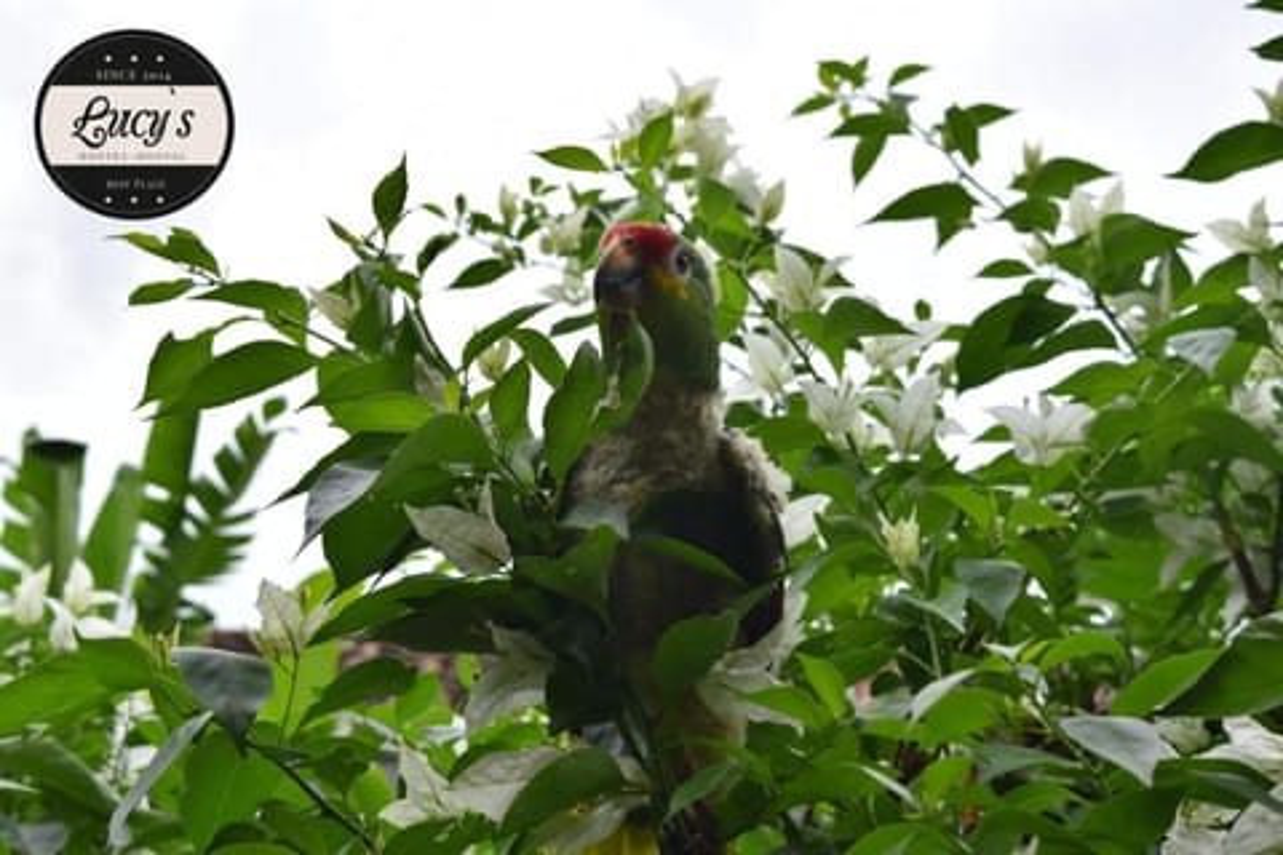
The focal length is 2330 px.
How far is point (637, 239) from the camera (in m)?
1.050
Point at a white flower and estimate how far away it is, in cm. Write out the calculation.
Position in the image: (1043, 428)
Edges: (995, 418), (1086, 428)
Apparent span = sqrt((1086 - 995)^2 + (428 - 418)^2) = 92 px
Physical span ≈ 4.6 cm
Distance from the camera = focal length * physical span / apparent span = 2330 * 4.6 / 92 = 116.5 cm
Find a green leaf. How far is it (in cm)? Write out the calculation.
Position in the image: (241, 375)
Edges: (164, 410), (306, 351)
Apparent span = sqrt((306 - 164)^2 + (410 - 351)^2) = 154 px
Physical span ≈ 6.5 cm
Distance from the camera = focal length * physical span / apparent span = 2330 * 6.5 / 154 = 98.3 cm
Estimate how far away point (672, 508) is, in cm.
101.8
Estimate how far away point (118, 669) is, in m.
1.001
